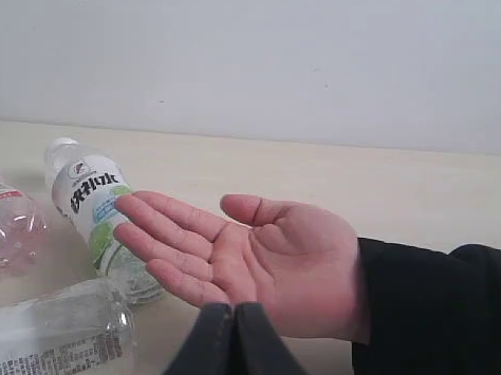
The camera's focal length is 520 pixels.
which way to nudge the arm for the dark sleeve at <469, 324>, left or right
For the dark sleeve at <469, 324>, it's right.
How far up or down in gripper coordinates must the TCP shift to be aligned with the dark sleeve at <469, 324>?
It's 7.8 centimeters down in the gripper's frame.
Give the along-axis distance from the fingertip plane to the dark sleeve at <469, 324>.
Something like 11.7 centimeters.
